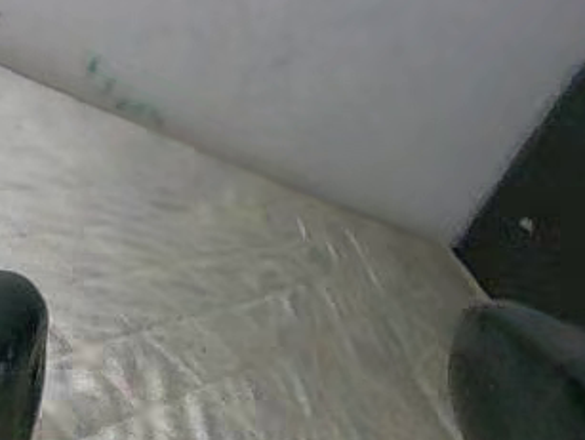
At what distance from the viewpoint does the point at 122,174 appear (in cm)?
111.8

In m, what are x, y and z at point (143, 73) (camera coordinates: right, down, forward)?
(-0.256, -0.251, 1.328)

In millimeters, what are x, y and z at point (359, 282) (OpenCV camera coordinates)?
(104, 101, 1245)

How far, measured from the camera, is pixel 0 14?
122.4 cm

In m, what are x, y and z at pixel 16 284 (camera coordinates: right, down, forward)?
(-0.035, 0.008, 0.094)

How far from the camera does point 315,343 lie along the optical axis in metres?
0.995

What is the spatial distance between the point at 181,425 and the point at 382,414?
12.18 inches

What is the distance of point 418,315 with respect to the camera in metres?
1.252

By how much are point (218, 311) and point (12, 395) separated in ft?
2.815

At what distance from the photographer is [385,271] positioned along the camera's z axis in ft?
4.406

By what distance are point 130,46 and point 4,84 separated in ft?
0.759

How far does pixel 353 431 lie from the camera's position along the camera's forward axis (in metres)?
0.871

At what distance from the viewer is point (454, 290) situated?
4.718 feet

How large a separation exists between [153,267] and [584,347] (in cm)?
87.5

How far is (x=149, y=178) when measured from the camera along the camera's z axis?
1.167 m

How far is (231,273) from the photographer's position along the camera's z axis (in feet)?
3.402
